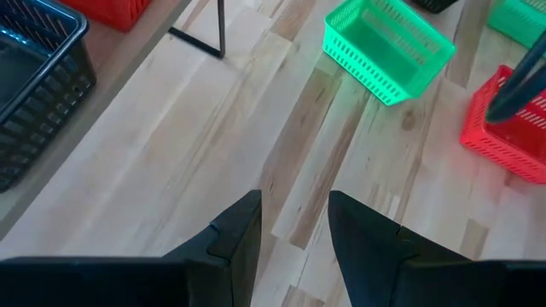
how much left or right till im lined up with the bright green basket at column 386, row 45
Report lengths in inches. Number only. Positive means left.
-6.3
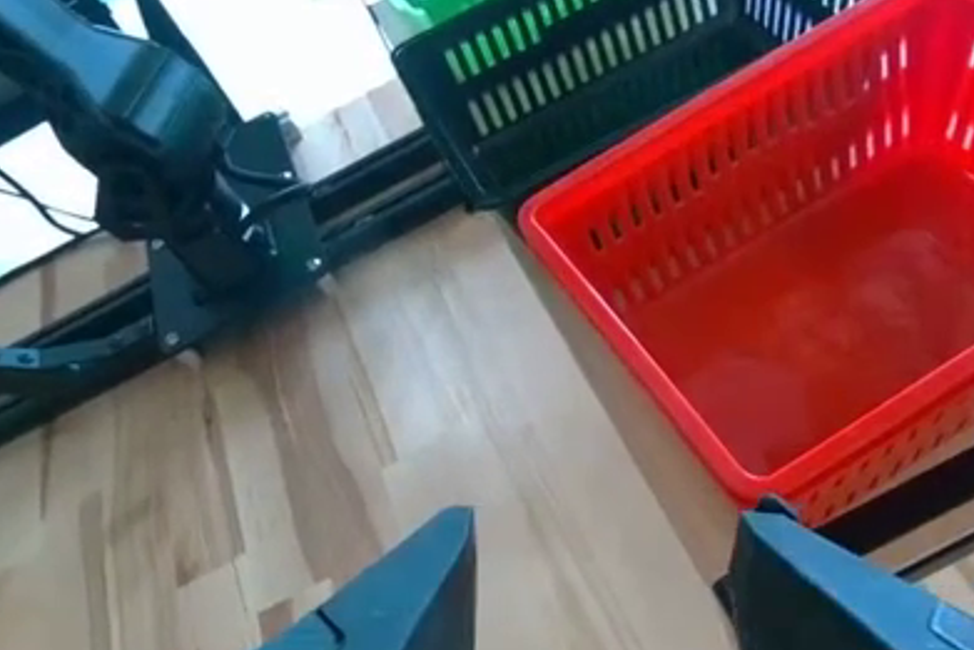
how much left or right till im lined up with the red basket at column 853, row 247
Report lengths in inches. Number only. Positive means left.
-3.6
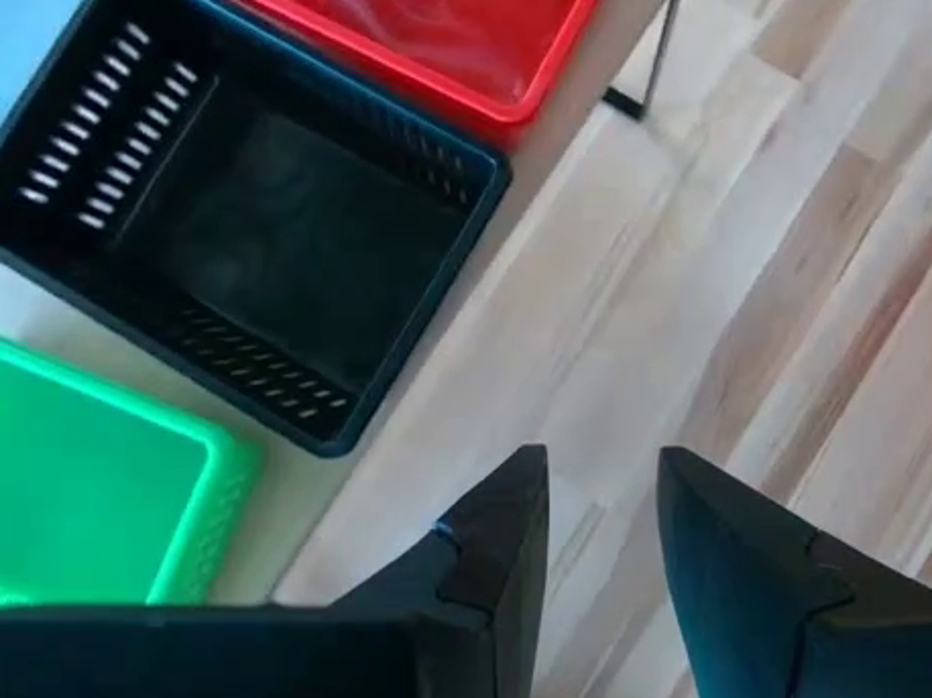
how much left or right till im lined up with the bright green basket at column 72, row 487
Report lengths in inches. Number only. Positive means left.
+8.0
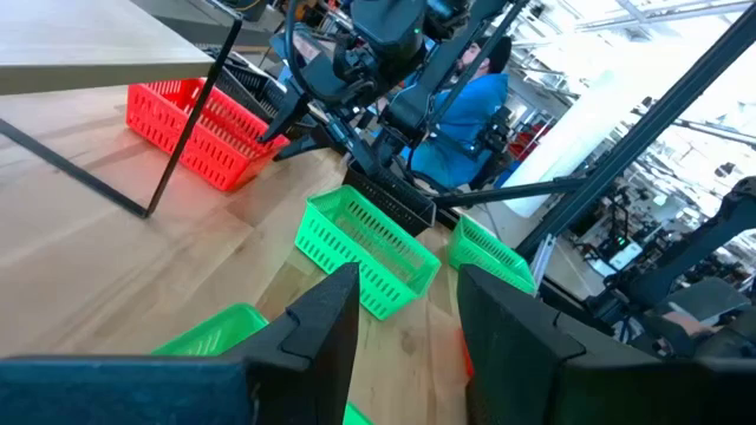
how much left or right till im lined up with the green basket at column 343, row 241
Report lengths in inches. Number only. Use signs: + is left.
+1.9
